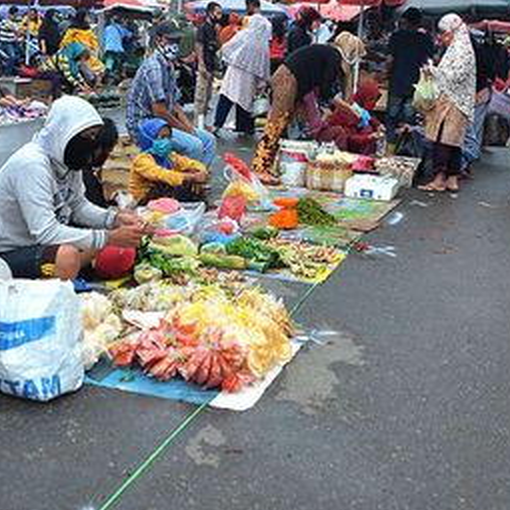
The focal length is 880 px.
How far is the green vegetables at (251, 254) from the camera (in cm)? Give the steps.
Endpoints: (236, 236), (275, 268)
True size ≈ 35.6 cm
Apparent size = √((275 - 236)² + (268 - 236)²) = 50 px
Depth = focal length · true size / apparent size = 880 · 35.6 / 50 = 626.6 cm
